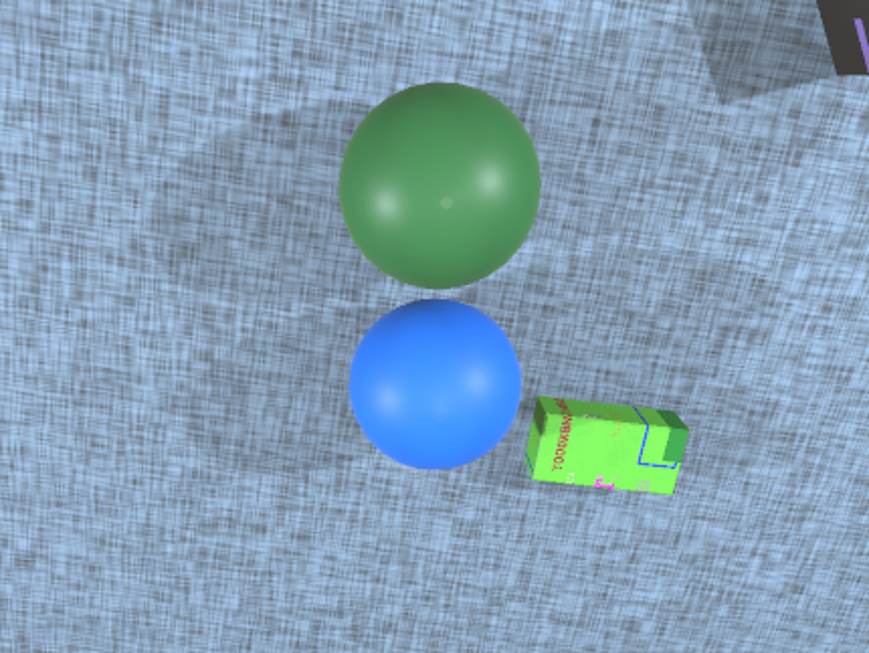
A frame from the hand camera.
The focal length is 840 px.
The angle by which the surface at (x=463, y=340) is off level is 52°.
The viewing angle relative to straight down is 17°.
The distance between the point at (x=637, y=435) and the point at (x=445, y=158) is 0.13 meters.
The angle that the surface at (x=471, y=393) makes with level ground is 24°.
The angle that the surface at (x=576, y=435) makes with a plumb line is 90°.
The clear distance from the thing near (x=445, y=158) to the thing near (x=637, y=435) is 0.06 meters.
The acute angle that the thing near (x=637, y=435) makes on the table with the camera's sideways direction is 8°.
